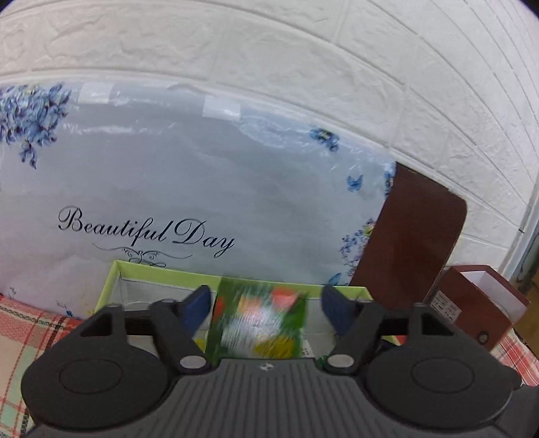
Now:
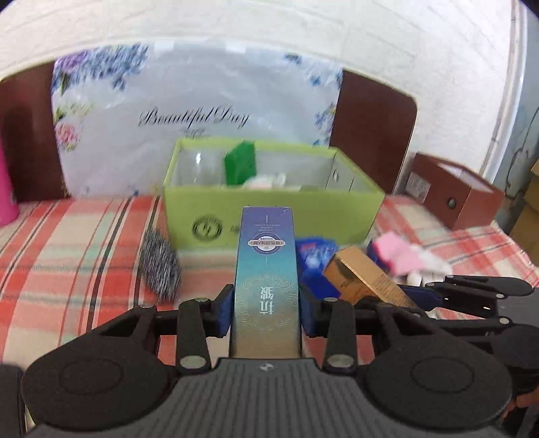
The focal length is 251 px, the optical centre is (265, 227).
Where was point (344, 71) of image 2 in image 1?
[396, 166]
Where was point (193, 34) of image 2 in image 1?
[151, 72]
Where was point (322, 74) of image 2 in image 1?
[366, 172]
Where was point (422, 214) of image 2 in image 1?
hidden
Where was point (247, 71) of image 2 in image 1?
[238, 158]
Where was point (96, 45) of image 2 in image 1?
[13, 83]
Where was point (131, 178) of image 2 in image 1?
[59, 297]
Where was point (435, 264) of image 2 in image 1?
out of view
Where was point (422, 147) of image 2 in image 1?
[455, 256]
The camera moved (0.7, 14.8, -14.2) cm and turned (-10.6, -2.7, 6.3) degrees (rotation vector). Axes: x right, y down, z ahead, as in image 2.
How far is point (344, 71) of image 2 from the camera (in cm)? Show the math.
Match in image 1: (396, 166)
Lens distortion: too large to triangulate
Estimated depth ≈ 35.7 cm
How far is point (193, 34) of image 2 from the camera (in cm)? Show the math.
Match in image 1: (151, 72)
Lens distortion: too large to triangulate
Estimated depth ≈ 28.5 cm
